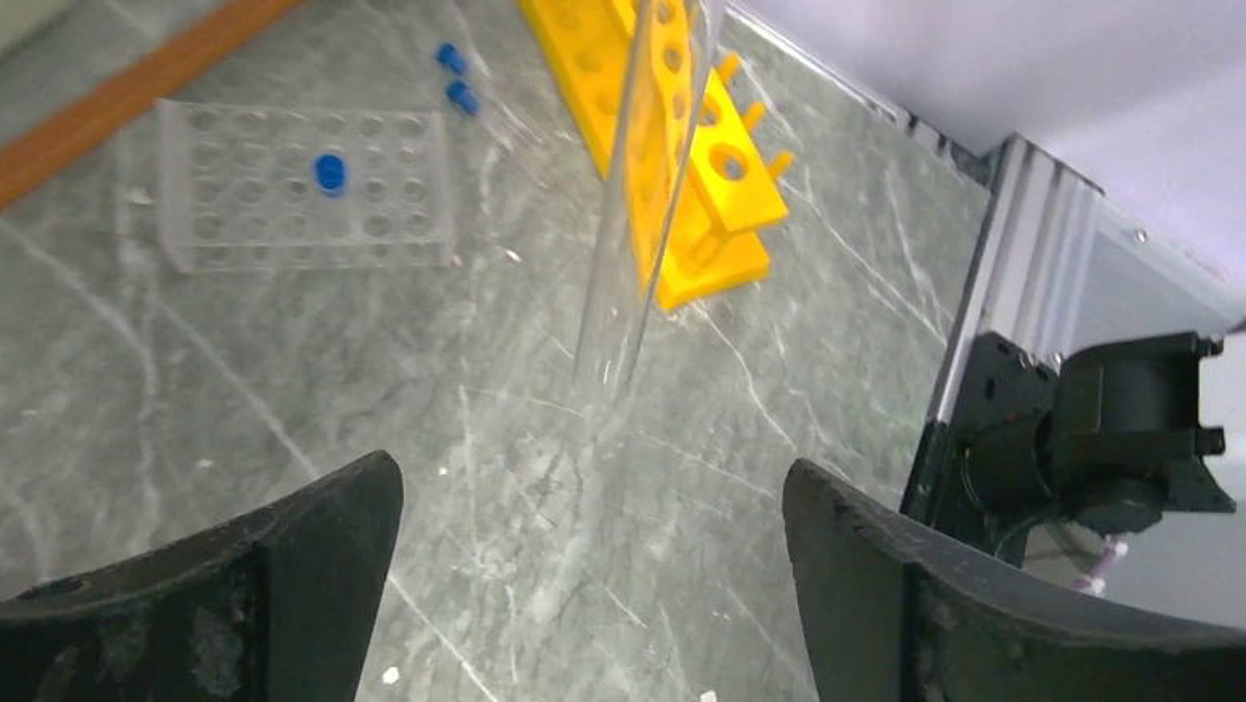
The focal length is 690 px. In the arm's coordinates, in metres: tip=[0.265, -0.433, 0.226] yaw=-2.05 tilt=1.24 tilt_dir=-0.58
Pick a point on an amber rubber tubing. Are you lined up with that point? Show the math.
Amber rubber tubing: at (80, 127)
Spot straight below the gripper: (482, 561)
Gap right in the image ≈ -0.205 m
Gap up in the image ≈ 0.186 m
Image right, in the arm's axes = (cos(yaw), sin(yaw)) = (cos(-2.05), sin(-2.05)) = (-0.461, -0.887)
Image up, in the arm's axes = (-sin(yaw), cos(yaw)) = (0.887, -0.461)
Move = gap right × image right + gap up × image up = -0.205 × (-0.461, -0.887) + 0.186 × (0.887, -0.461) = (0.259, 0.096) m
Target = tip + move = (0.265, -0.433) + (0.259, 0.096) = (0.524, -0.337) m
Distance to move = √(0.259² + 0.096²) = 0.276 m
Lined up (within 0.02 m)? 0.276 ≥ 0.02, so no
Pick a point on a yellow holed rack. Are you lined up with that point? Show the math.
Yellow holed rack: at (732, 204)
Spot straight below the gripper: (482, 561)
Gap right in the image ≈ 0.099 m
Gap up in the image ≈ 0.165 m
Image right, in the arm's axes = (cos(yaw), sin(yaw)) = (cos(-2.05), sin(-2.05)) = (-0.461, -0.887)
Image up, in the arm's axes = (-sin(yaw), cos(yaw)) = (0.887, -0.461)
Move = gap right × image right + gap up × image up = 0.099 × (-0.461, -0.887) + 0.165 × (0.887, -0.461) = (0.101, -0.164) m
Target = tip + move = (0.265, -0.433) + (0.101, -0.164) = (0.366, -0.597) m
Distance to move = √(0.101² + (-0.164)²) = 0.193 m
Lined up (within 0.02 m)? 0.193 ≥ 0.02, so no
